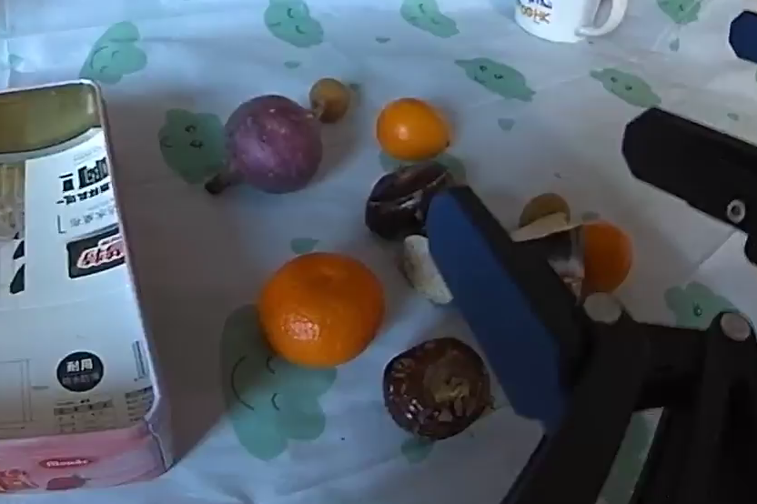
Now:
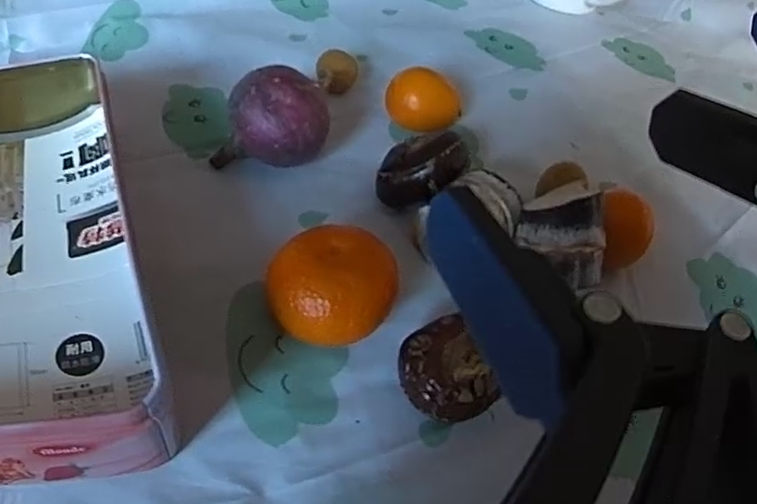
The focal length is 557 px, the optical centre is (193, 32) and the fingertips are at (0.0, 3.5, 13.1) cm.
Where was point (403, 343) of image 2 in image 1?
[387, 365]
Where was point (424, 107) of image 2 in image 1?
[413, 138]
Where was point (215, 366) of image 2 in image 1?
[209, 384]
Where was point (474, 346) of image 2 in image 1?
[463, 359]
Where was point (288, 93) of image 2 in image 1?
[283, 123]
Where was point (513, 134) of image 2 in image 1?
[499, 164]
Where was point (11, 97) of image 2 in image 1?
[12, 119]
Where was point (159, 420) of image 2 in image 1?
[158, 435]
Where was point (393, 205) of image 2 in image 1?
[382, 233]
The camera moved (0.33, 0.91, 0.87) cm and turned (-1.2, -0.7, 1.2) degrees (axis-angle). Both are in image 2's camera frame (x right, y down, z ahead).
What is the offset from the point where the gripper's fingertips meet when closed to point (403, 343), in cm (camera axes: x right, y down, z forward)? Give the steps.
Match in image 1: (387, 365)
Lens distortion: too large to triangulate
Estimated depth ≈ 15.7 cm
Right of the camera ≈ 7.1 cm
Down from the camera ≈ 10.5 cm
Offset = (right, down, depth) - fingertips = (7.1, 10.5, 15.7) - (0.0, 3.5, 13.1) = (7.1, 7.0, 2.6) cm
Between the fingers? no
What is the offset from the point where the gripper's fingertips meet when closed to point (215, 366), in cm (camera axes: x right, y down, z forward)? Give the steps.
Match in image 1: (209, 384)
Lens distortion: too large to triangulate
Estimated depth ≈ 17.4 cm
Right of the camera ≈ 0.8 cm
Down from the camera ≈ 11.9 cm
Offset = (right, down, depth) - fingertips = (0.8, 11.9, 17.4) - (0.0, 3.5, 13.1) = (0.8, 8.4, 4.3) cm
Between the fingers? no
